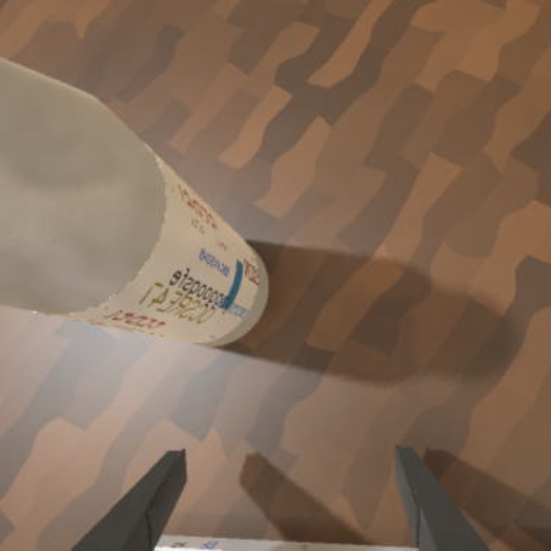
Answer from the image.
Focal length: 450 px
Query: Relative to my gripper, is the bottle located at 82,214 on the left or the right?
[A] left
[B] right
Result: [A] left
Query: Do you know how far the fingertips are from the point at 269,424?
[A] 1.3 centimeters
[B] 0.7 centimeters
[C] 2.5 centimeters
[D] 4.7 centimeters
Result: [C] 2.5 centimeters
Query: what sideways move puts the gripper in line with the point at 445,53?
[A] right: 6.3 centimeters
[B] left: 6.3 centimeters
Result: [A] right: 6.3 centimeters
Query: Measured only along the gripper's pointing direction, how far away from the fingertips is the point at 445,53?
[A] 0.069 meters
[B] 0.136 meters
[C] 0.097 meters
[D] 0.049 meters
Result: [A] 0.069 meters
